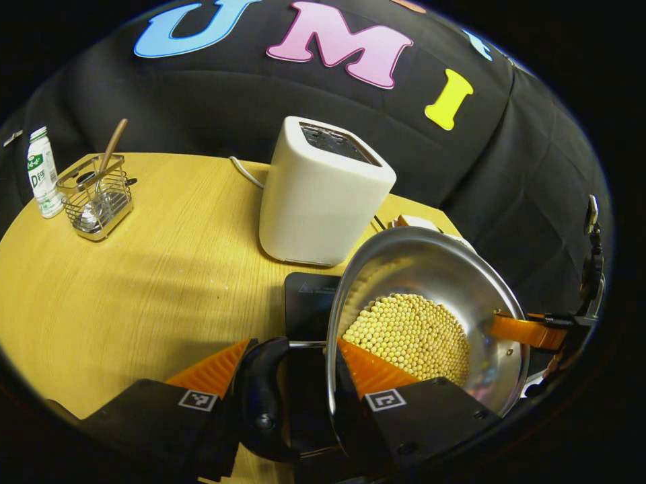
In this image, the depth of the spot at pixel column 276, row 311 is roughly 22.8 cm.
In camera coordinates, the spot at pixel column 235, row 352 has a depth of 10.7 cm.
The camera is separated from the spot at pixel column 175, row 360 by 13.8 cm.
From where the picture was taken, the spot at pixel column 189, row 183 is about 33.6 cm away.
